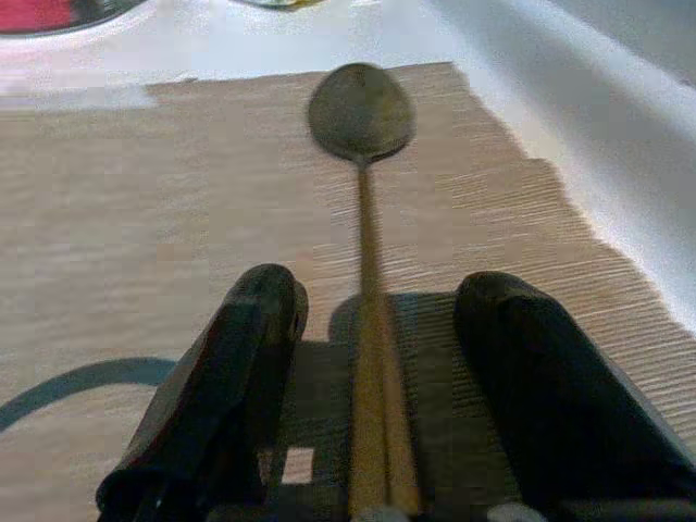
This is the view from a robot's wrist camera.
spatial distance the placemat located at x=129, y=219 to the spoon located at x=363, y=196 - 7.5 cm.
the placemat located at x=129, y=219 depth from viewpoint - 13.8 cm.
distance from camera to the spoon located at x=363, y=196 - 14.2 cm.
depth at pixel x=100, y=362 - 10.4 cm.
measured depth of pixel x=618, y=170 - 13.6 cm.
pixel x=195, y=244 depth from viewpoint - 13.0 cm.
